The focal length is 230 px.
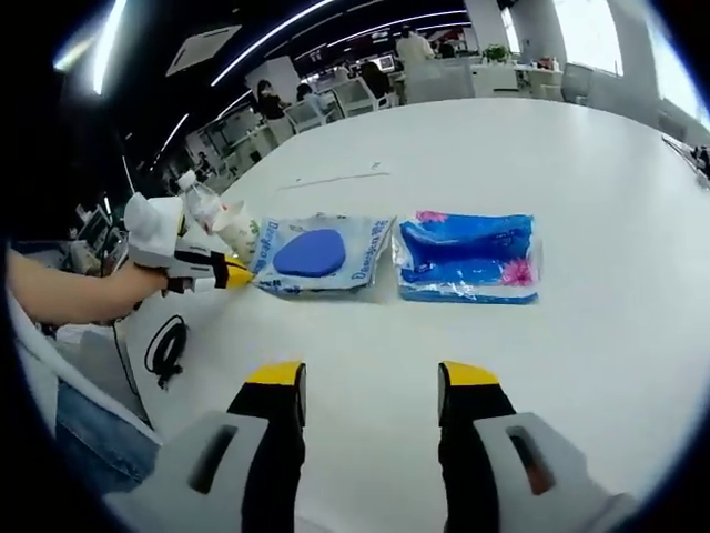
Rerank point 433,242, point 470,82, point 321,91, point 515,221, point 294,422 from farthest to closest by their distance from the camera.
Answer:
point 321,91
point 470,82
point 433,242
point 515,221
point 294,422

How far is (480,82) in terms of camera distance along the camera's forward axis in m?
2.039

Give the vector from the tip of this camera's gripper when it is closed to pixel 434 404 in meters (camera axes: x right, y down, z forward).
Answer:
(0.037, 0.048, 0.011)

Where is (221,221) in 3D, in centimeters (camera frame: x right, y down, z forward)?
(-23.0, -6.0, 31.8)

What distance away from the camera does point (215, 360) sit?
229mm

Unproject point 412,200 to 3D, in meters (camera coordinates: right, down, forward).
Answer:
(0.063, -0.081, 0.311)

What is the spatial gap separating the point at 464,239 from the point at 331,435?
7.90 inches

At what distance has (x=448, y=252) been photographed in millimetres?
207

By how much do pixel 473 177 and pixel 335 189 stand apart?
23.9 cm

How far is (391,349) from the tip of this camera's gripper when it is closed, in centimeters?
5.7

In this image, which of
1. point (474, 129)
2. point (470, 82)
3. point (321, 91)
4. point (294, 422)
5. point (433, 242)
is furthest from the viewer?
point (321, 91)

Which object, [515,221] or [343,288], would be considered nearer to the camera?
[515,221]

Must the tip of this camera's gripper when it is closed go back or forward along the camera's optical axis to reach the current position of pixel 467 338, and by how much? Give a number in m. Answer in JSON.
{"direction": "forward", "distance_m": 0.037}

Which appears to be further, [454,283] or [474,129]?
[474,129]

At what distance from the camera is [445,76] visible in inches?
41.36

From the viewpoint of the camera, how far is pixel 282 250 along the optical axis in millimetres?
309

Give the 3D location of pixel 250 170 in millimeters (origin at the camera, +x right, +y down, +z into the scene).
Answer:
(-505, -387, 879)

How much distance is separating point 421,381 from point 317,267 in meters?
0.166

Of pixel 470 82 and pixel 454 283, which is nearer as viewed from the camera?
pixel 454 283

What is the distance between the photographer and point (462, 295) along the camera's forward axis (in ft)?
0.611

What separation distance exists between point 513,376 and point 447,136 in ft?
1.557

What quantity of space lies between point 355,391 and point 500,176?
328 mm

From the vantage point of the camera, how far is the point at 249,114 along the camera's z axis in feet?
13.519

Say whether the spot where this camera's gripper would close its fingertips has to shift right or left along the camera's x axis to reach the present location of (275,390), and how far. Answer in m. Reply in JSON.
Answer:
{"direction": "left", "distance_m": 0.046}

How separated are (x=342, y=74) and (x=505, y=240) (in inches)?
146.15

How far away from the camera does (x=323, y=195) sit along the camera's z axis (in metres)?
0.411

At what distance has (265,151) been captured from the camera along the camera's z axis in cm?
383.8
